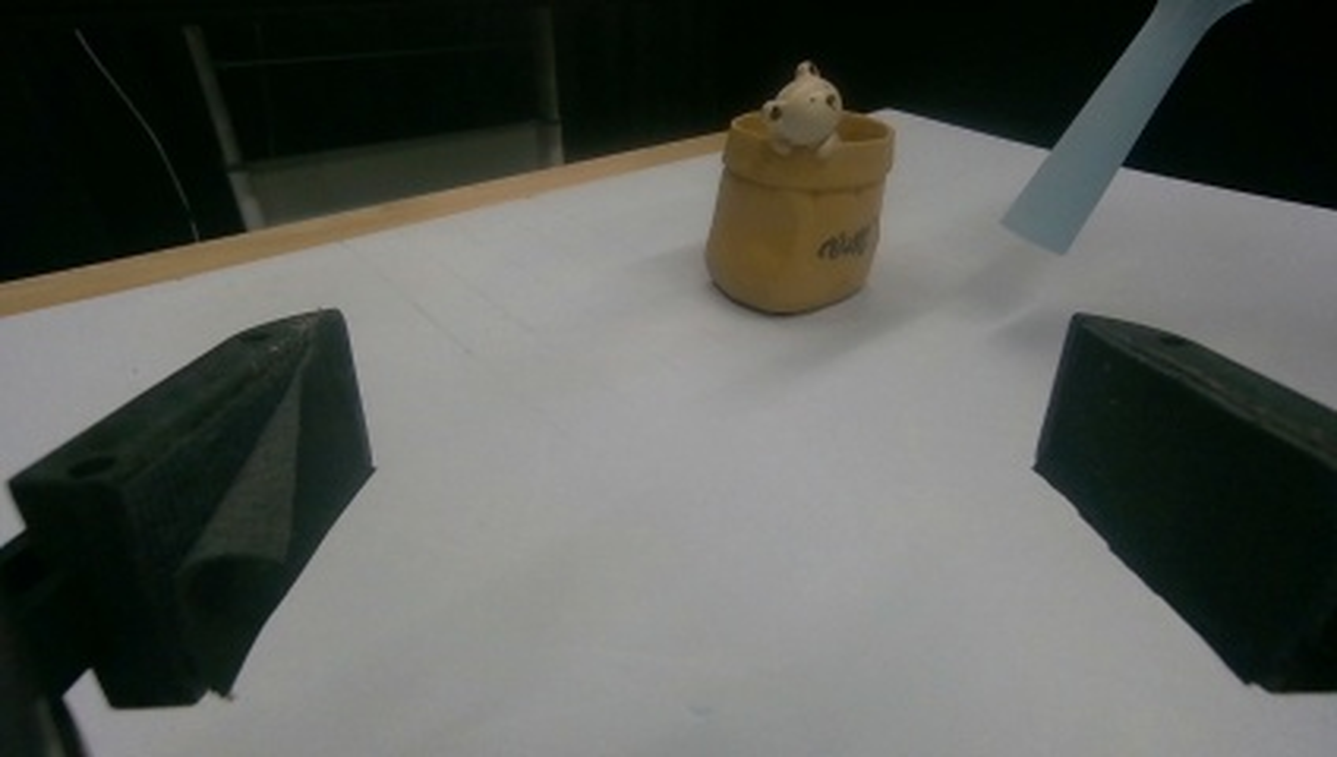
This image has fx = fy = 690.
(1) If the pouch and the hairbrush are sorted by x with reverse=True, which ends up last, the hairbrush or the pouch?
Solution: the pouch
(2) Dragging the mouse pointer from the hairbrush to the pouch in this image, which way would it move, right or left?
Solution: left
